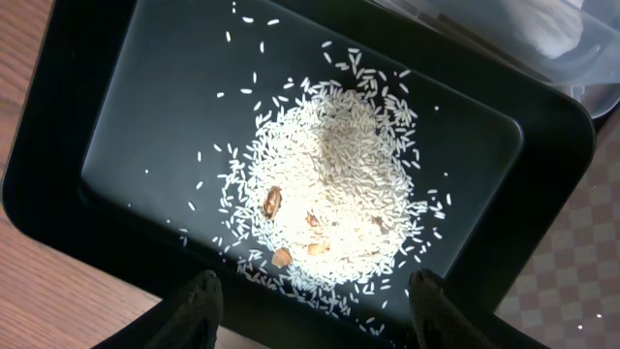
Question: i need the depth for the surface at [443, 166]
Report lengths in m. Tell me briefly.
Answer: About 0.195 meters.

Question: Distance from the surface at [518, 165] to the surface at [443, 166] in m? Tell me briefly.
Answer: Roughly 0.045 meters.

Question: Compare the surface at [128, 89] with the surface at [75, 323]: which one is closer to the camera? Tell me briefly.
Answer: The surface at [128, 89].

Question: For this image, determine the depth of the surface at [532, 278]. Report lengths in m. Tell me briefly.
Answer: Its depth is about 0.204 meters.

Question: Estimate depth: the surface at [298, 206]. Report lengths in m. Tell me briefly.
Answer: Looks like 0.199 meters.

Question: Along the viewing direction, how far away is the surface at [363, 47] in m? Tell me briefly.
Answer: Close to 0.185 meters.

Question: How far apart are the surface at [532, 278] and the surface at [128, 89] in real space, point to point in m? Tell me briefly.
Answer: Looks like 0.288 meters.

